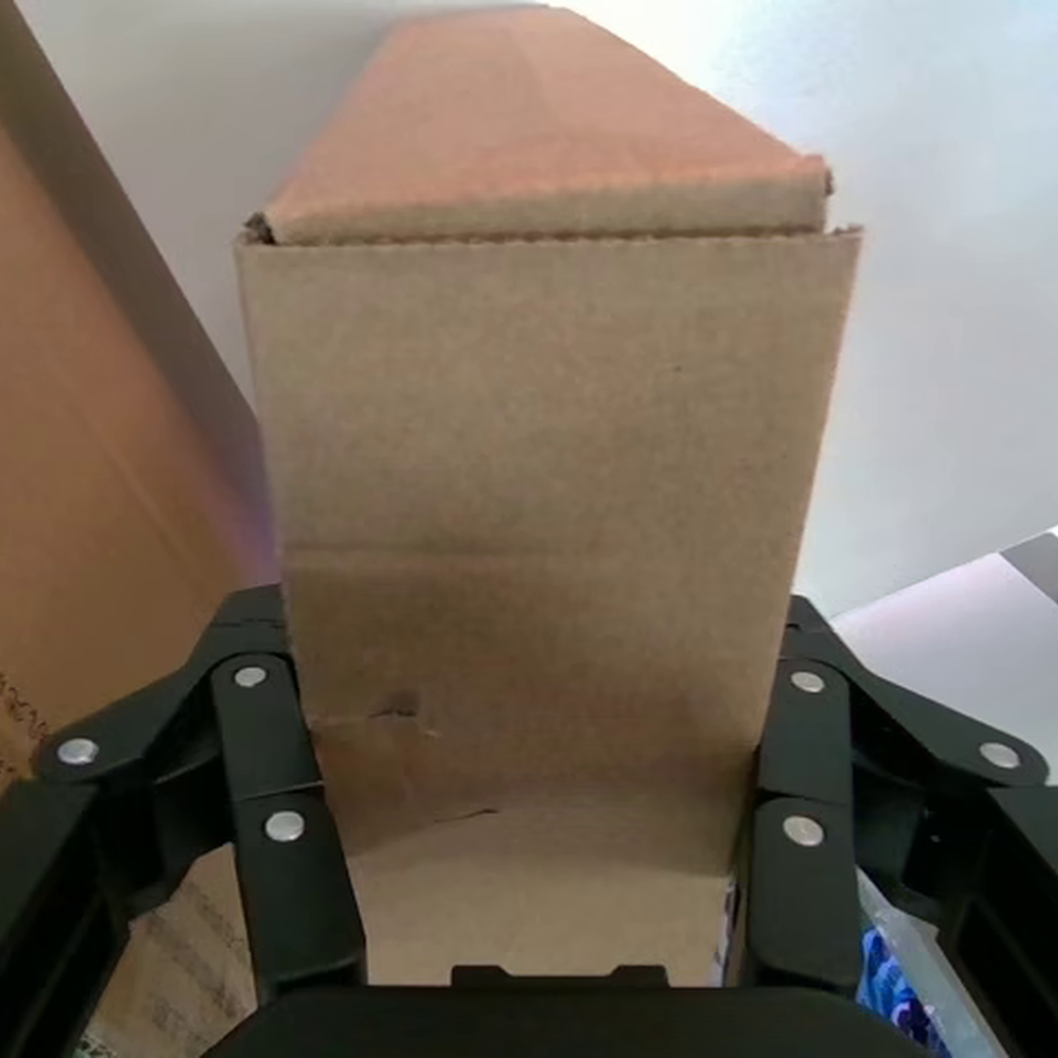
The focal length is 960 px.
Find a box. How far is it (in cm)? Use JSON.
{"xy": [545, 265], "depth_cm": 8.1}
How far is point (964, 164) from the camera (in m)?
0.306
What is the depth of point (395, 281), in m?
0.081
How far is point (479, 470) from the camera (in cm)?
9.2
